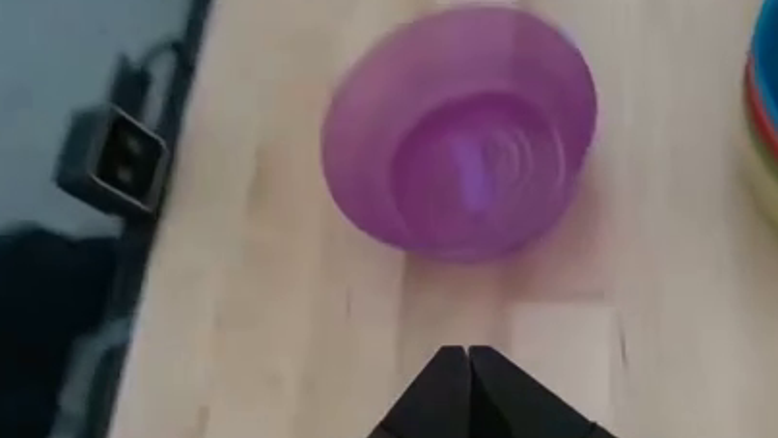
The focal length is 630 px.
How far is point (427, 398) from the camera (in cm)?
8.4
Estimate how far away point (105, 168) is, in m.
0.313
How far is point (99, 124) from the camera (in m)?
0.312
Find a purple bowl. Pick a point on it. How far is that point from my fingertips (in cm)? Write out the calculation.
Where the fingertips would meet: at (474, 371), depth ≈ 10.9 cm
Purple bowl: at (460, 120), depth ≈ 30.4 cm
Ahead = object depth − fingertip depth = 30.4 − 10.9 = 19.5 cm
Right of the fingertips ≈ 1.2 cm
Down from the fingertips ≈ -8.8 cm
Total distance = √(ahead² + right² + down²) = √(19.5² + 1.2² + (-8.8)²) = 21.4 cm
